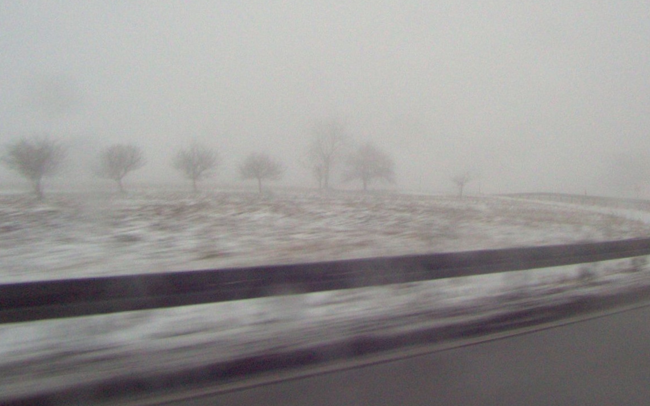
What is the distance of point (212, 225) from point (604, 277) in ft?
39.5

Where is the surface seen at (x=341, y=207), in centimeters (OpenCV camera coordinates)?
(89, 23, 2948)

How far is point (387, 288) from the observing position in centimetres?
988

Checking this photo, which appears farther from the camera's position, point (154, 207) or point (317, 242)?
point (154, 207)

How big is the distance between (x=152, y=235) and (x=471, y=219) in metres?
11.7

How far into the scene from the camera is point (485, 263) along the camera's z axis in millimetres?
7271

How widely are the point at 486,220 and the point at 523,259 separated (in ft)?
49.5

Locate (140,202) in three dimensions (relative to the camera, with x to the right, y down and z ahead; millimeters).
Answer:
(-9659, -21, 29977)

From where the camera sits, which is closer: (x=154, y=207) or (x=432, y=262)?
(x=432, y=262)

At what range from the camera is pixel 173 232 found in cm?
1667

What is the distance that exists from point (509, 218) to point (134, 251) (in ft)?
51.9

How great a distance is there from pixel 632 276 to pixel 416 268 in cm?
493

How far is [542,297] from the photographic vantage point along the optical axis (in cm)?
744

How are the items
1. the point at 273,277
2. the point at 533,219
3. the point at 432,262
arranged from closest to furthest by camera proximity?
the point at 273,277 < the point at 432,262 < the point at 533,219

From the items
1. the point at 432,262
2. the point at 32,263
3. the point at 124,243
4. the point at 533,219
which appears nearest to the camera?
the point at 432,262

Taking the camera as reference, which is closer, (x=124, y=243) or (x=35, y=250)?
(x=35, y=250)

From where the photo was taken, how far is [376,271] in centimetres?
624

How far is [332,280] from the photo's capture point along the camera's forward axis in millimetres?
5895

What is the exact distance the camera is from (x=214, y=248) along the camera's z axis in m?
11.7

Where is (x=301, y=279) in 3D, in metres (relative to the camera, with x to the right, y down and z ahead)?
(-0.23, 0.74, 5.77)

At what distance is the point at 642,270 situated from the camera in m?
10.0

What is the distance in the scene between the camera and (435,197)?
681cm

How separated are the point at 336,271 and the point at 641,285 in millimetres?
5645
